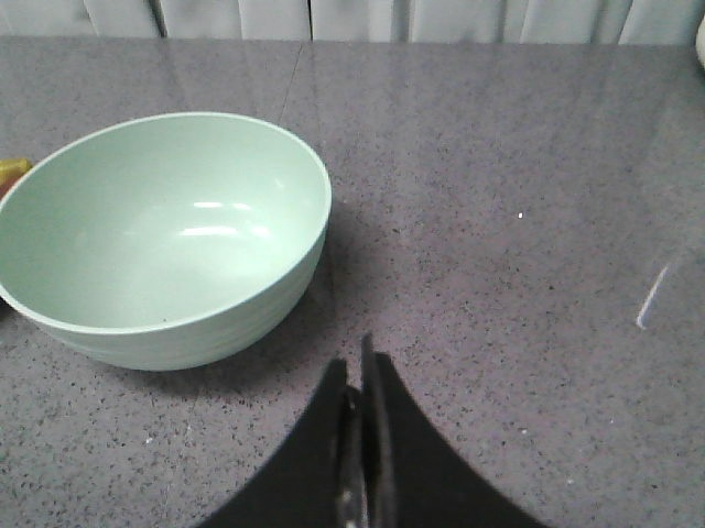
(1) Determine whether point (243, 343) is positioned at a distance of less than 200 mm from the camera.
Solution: No.
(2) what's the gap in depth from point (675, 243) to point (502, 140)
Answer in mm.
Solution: 100 mm.
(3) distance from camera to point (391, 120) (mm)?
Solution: 546 mm.
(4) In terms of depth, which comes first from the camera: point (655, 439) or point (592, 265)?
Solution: Point (655, 439).
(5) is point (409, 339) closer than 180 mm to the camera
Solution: No.
